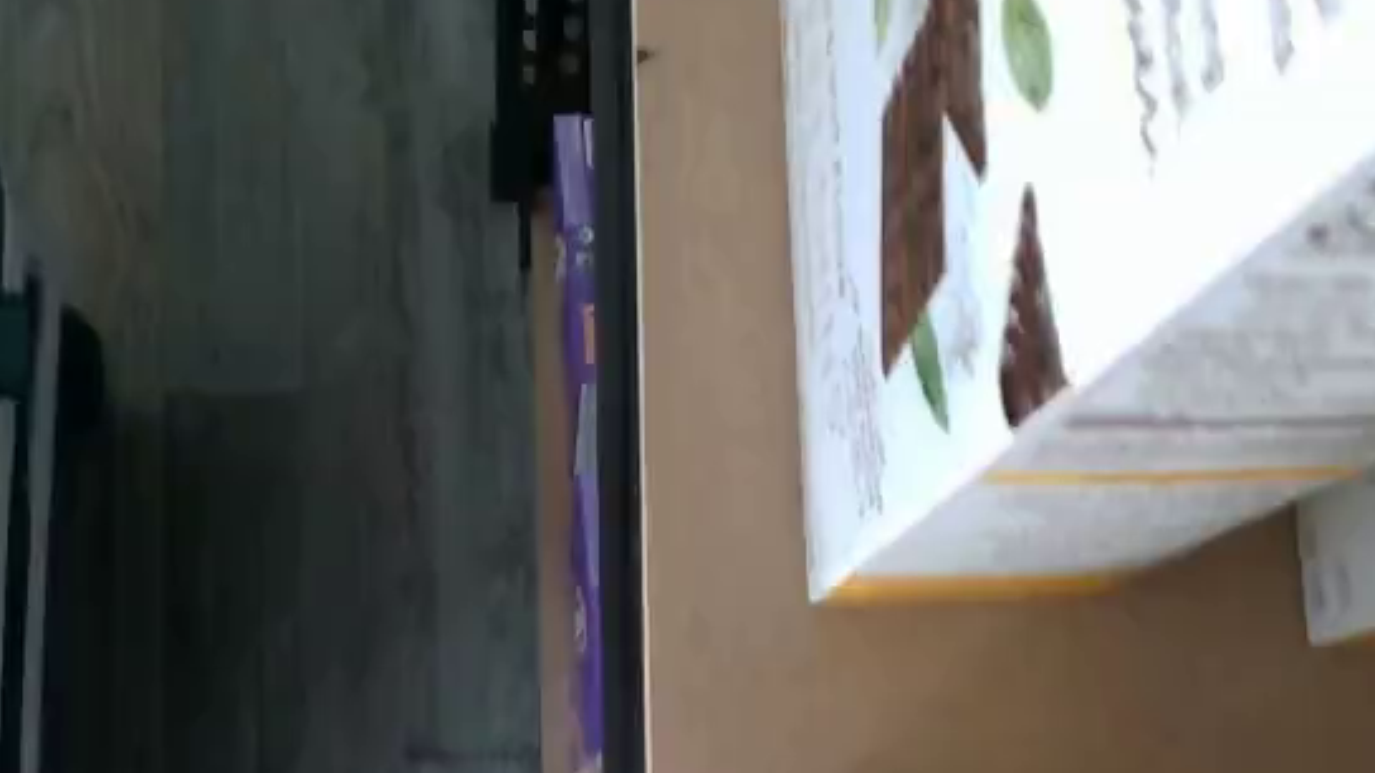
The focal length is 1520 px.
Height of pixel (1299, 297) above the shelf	15.5 centimetres
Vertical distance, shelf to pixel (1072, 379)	13.0 centimetres
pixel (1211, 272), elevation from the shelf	15.9 centimetres
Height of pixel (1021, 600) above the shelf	0.0 centimetres
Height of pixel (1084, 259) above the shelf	13.9 centimetres
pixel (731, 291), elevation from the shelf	0.0 centimetres
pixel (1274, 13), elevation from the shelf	17.4 centimetres
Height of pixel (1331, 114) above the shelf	17.8 centimetres
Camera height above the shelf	26.5 centimetres
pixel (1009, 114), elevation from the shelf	12.5 centimetres
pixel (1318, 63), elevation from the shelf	17.8 centimetres
